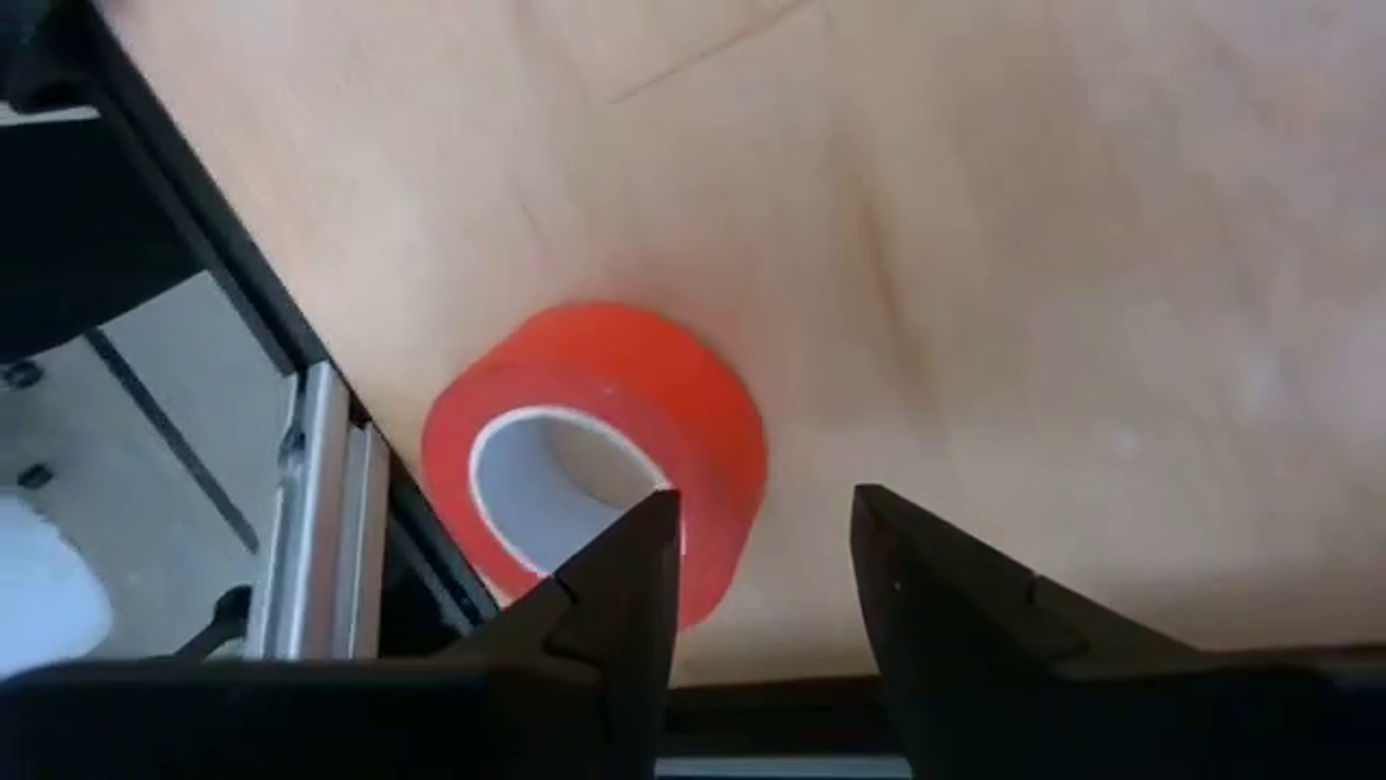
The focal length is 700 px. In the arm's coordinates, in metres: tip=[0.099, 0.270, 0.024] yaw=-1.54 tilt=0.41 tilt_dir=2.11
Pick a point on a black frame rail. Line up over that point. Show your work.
Black frame rail: pixel (219, 235)
Going straight down, the gripper lands at: (801, 428)
Offset right in the image ≈ -0.129 m
Offset up in the image ≈ 0.023 m
Image right, in the arm's axes = (cos(yaw), sin(yaw)) = (cos(-1.54), sin(-1.54)) = (0.031, -1.000)
Image up, in the arm's axes = (-sin(yaw), cos(yaw)) = (1.000, 0.031)
Move = offset right · image right + offset up · image up = -0.129 · (0.031, -1.000) + 0.023 · (1.000, 0.031) = (0.019, 0.130) m
Goal = tip + move = (0.099, 0.270) + (0.019, 0.130) = (0.118, 0.400) m
Distance to move = √(0.019² + 0.130²) = 0.131 m
Lined up already (within 0.02 m)? 0.131 ≥ 0.02, so no
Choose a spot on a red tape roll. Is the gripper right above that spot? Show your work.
Red tape roll: pixel (596, 460)
Going straight down, the gripper lands at: (801, 428)
Offset right in the image ≈ -0.042 m
Offset up in the image ≈ -0.016 m
Image right, in the arm's axes = (cos(yaw), sin(yaw)) = (cos(-1.54), sin(-1.54)) = (0.031, -1.000)
Image up, in the arm's axes = (-sin(yaw), cos(yaw)) = (1.000, 0.031)
Move = offset right · image right + offset up · image up = -0.042 · (0.031, -1.000) + (-0.016) · (1.000, 0.031) = (-0.017, 0.042) m
Goal = tip + move = (0.099, 0.270) + (-0.017, 0.042) = (0.082, 0.312) m
Distance to move = √((-0.017)² + 0.042²) = 0.045 m
Lined up (within 0.02 m)? 0.045 ≥ 0.02, so no
